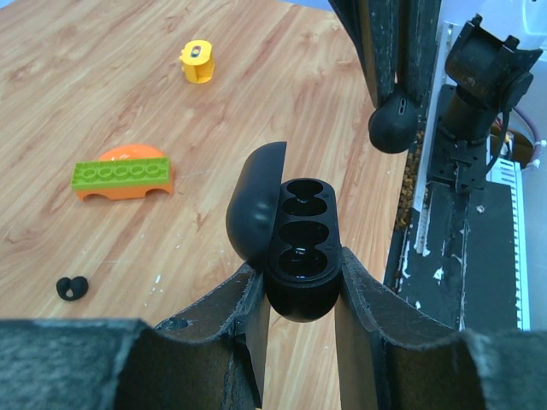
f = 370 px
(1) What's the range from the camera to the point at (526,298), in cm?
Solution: 34.7 cm.
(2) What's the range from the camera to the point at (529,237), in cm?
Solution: 39.1 cm.
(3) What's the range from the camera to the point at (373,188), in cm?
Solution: 43.5 cm.
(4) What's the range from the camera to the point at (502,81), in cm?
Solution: 36.8 cm.
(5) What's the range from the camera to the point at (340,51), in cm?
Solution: 60.7 cm.
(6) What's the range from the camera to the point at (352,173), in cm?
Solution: 44.7 cm.
